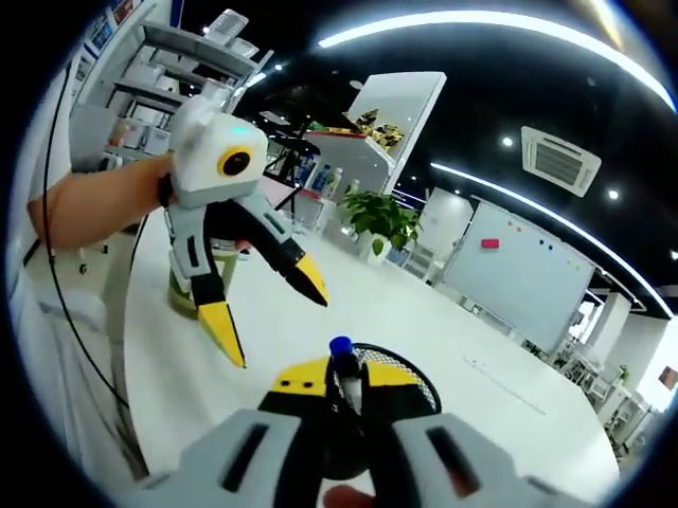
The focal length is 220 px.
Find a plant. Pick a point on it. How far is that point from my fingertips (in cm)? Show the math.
Where the fingertips would meet: at (369, 345), depth ≈ 12.8 cm
Plant: at (377, 214), depth ≈ 90.5 cm
Forward = object depth - fingertip depth = 90.5 - 12.8 = 77.7 cm
Right of the fingertips ≈ 9.8 cm
Down from the fingertips ≈ -21.9 cm
Total distance = sqrt(forward^2 + right^2 + down^2) = sqrt(77.7^2 + 9.8^2 + (-21.9)^2) = 81.3 cm
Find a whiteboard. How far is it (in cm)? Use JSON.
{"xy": [531, 280], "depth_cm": 96.6}
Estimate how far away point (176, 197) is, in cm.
13.9
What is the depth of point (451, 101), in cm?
234.5
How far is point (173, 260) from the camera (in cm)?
12.8
